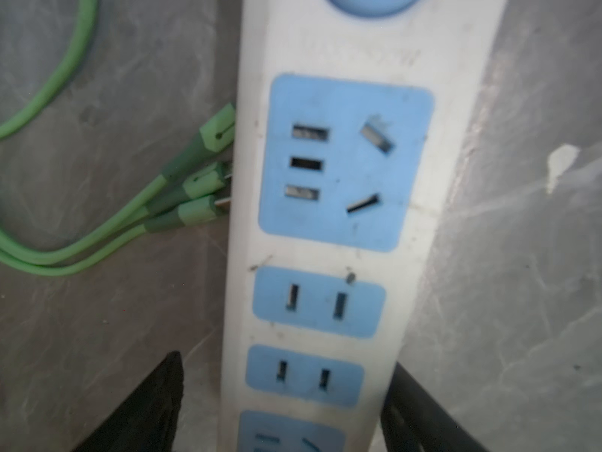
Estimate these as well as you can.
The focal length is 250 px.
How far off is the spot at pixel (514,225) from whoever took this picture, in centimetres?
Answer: 9.0 cm
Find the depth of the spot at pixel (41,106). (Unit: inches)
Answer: 3.2 in
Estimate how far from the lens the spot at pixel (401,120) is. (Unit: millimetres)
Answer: 56 mm
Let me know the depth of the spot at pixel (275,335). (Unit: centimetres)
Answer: 7.0 cm
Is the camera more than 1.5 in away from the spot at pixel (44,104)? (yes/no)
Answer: yes
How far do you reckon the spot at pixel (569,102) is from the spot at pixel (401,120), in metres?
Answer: 0.061 m
